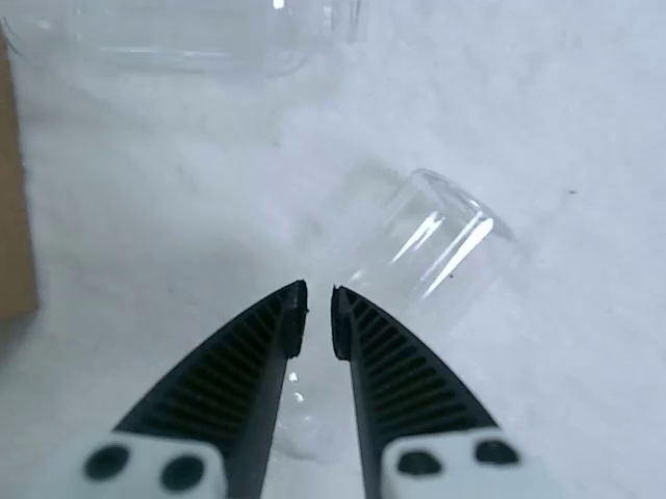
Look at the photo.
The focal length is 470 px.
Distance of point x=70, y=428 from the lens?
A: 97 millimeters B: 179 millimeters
B
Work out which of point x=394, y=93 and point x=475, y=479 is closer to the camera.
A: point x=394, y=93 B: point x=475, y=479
B
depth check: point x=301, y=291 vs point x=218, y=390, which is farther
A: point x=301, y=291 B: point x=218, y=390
A
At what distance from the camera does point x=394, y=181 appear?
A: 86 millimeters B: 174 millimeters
B
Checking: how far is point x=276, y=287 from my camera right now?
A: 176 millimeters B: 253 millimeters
A
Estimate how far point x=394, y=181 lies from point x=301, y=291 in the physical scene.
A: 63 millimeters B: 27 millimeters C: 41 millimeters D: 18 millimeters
A
